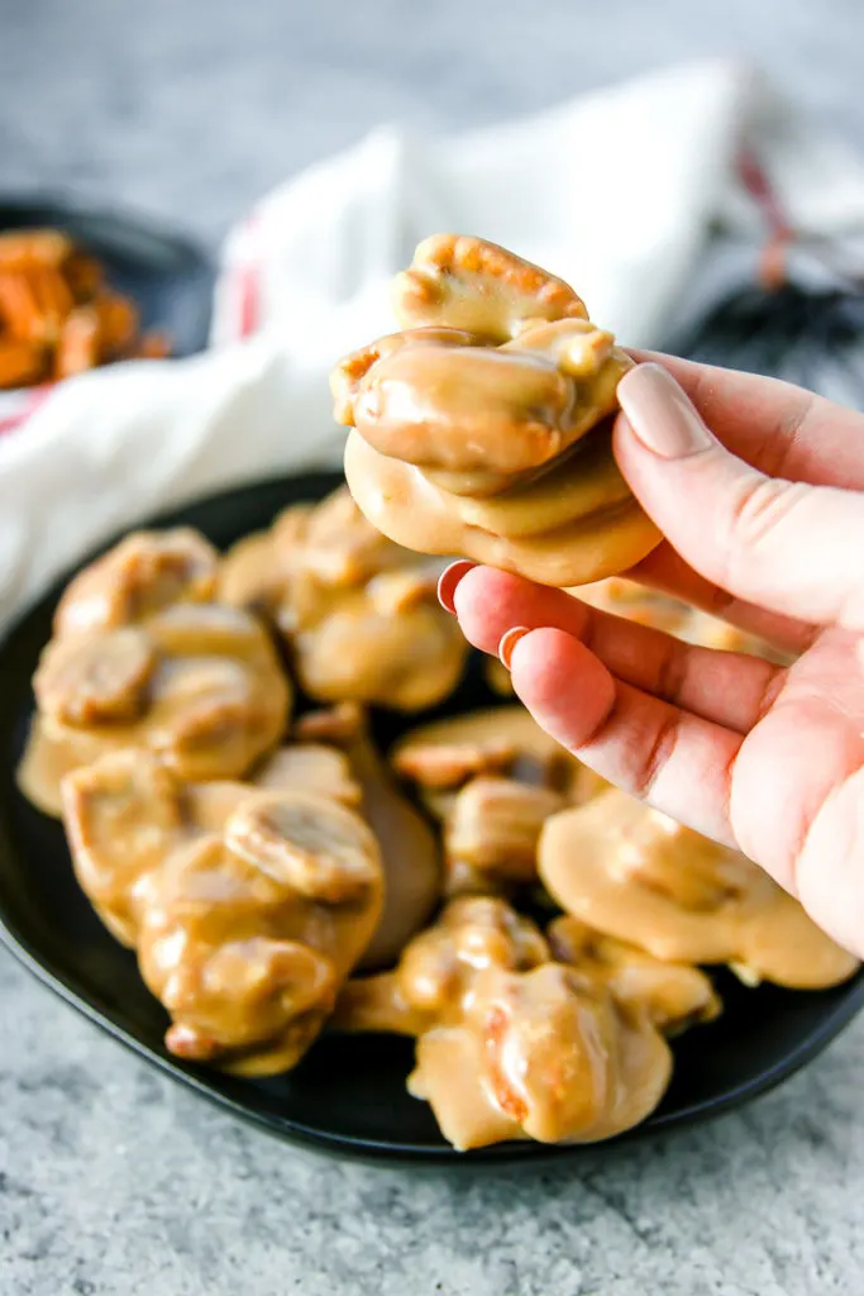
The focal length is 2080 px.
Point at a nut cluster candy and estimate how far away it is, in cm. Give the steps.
Location: (528, 1027)
Endpoints: (340, 997), (667, 1049)
Size in pixels = sqrt((667 - 340)**2 + (1049 - 997)**2) = 331 px
True size ~ 5.6 cm
Distance = focal length * true size / size in pixels = 2080 * 5.6 / 331 = 35.2 cm
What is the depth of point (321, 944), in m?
0.357
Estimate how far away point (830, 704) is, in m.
0.336
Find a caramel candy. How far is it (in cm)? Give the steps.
Location: (492, 422)
Endpoints: (415, 256), (573, 582)
Size in pixels = sqrt((573 - 415)**2 + (582 - 256)**2) = 362 px
True size ~ 5.3 cm
Distance = focal length * true size / size in pixels = 2080 * 5.3 / 362 = 30.5 cm
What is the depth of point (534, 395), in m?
0.287
